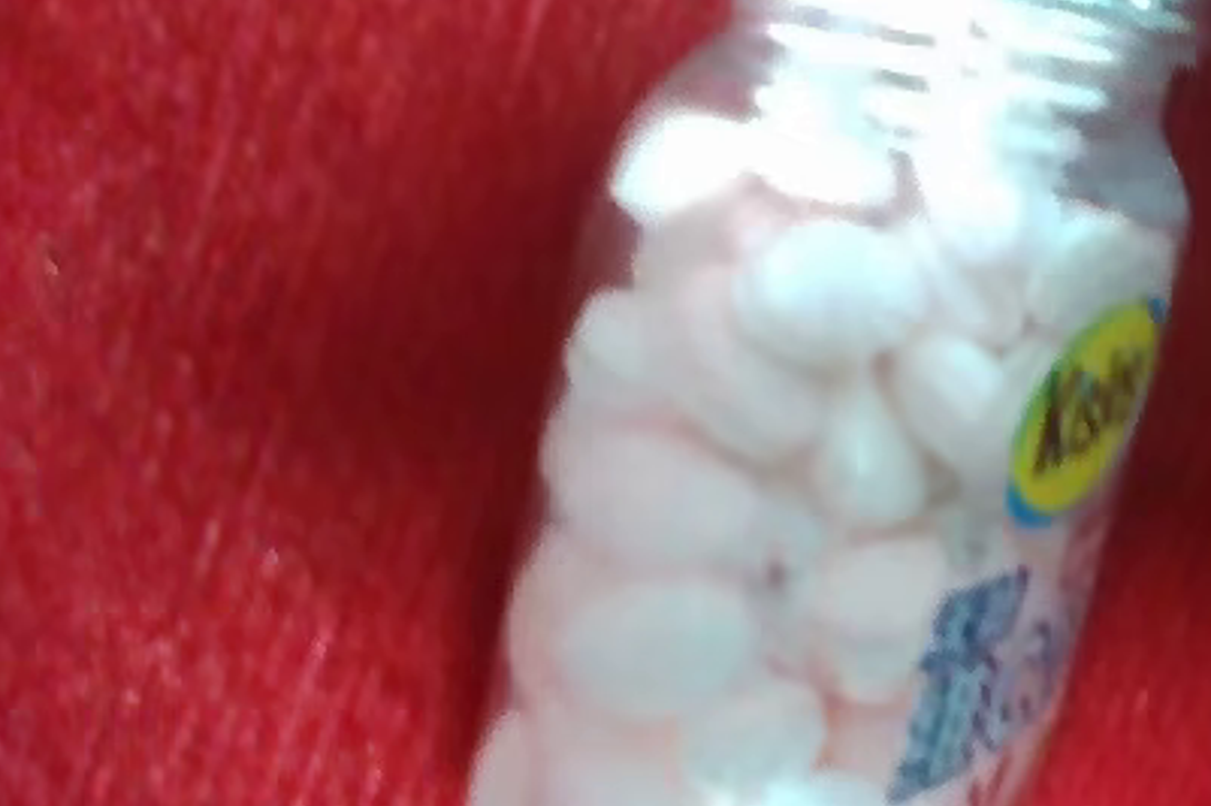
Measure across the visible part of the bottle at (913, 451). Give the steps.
Physical size ≈ 3.8 cm
Opposite edges: (561, 363), (1109, 500)
Size in the image = √((1109 - 561)² + (500 - 363)²) = 565 px
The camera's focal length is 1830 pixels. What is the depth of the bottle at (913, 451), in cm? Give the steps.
Depth = focal length × physical size / size in the image = 1830 × 3.8 / 565 = 12.3 cm
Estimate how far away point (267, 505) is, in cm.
14.0
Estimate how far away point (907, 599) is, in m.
0.114
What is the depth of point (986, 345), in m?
0.113
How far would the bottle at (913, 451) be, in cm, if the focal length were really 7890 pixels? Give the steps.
Depth = focal length × physical size / size in the image = 7890 × 3.8 / 565 = 53.1 cm
